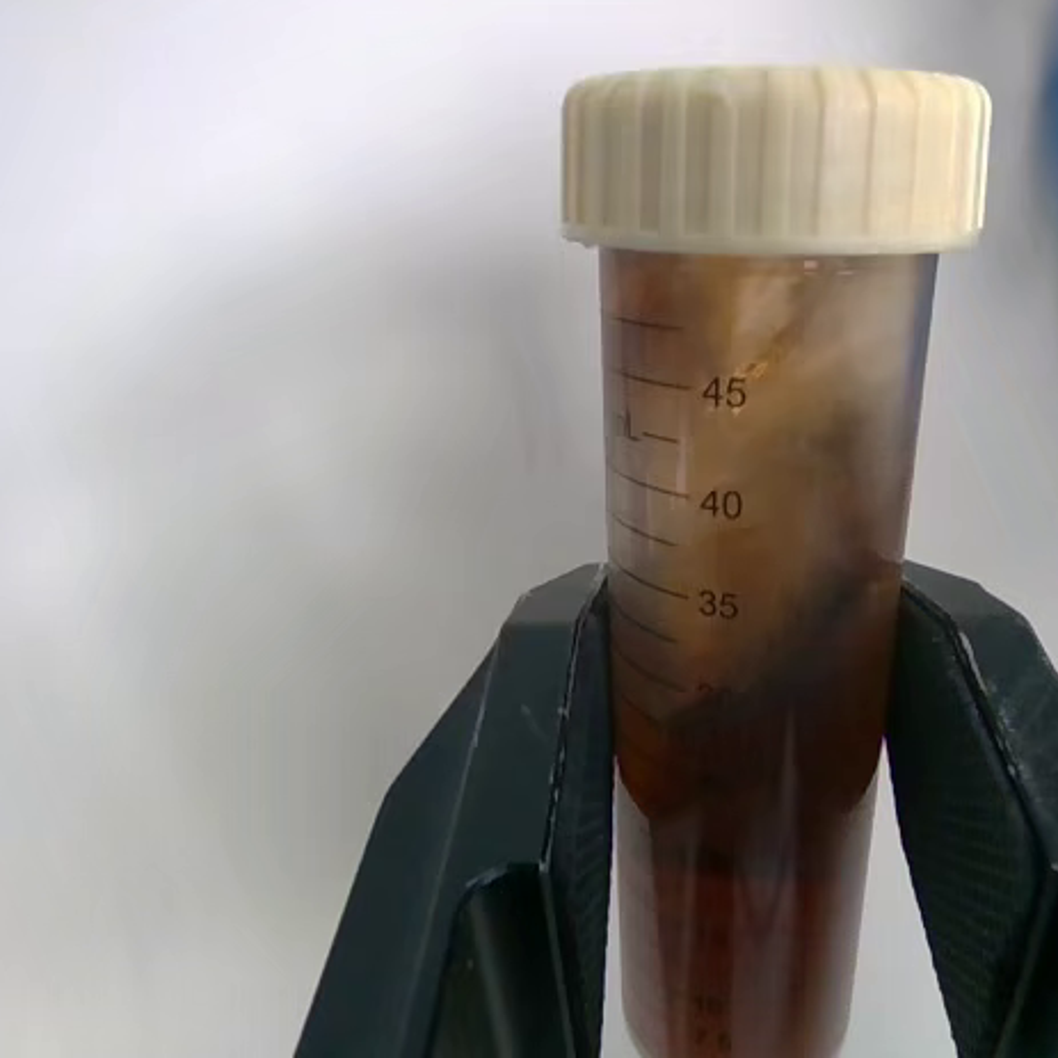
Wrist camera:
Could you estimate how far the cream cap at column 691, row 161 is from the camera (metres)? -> 0.06 metres
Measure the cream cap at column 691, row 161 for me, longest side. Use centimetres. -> 3 centimetres
